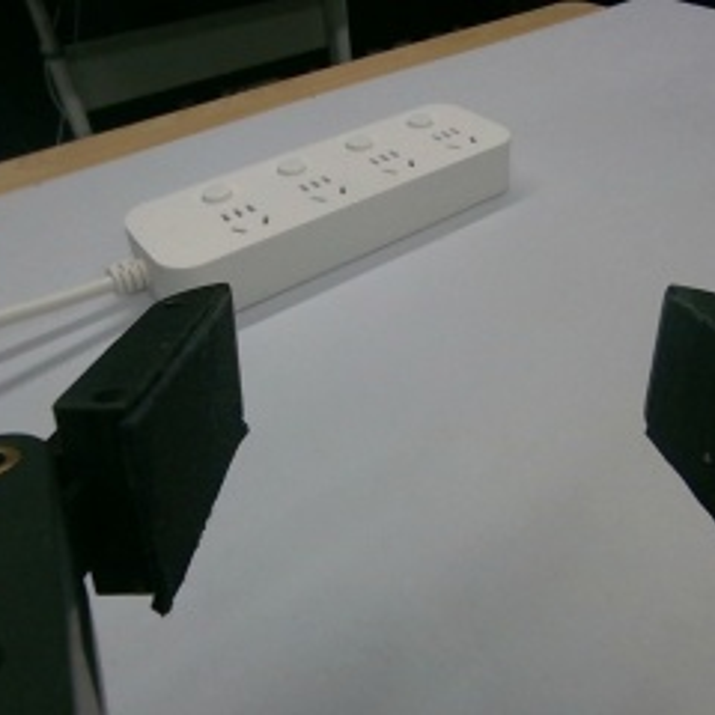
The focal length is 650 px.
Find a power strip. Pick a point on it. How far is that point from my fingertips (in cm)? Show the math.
Where the fingertips would meet: at (457, 369), depth ≈ 11.2 cm
Power strip: at (326, 192), depth ≈ 31.5 cm
Forward = object depth - fingertip depth = 31.5 - 11.2 = 20.3 cm
Right of the fingertips ≈ -4.6 cm
Down from the fingertips ≈ -8.3 cm
Distance = √(forward² + right² + down²) = √(20.3² + (-4.6)² + (-8.3)²) = 22.4 cm
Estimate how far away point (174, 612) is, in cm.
19.1
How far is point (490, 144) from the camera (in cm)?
34.6
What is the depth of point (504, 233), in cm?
33.9
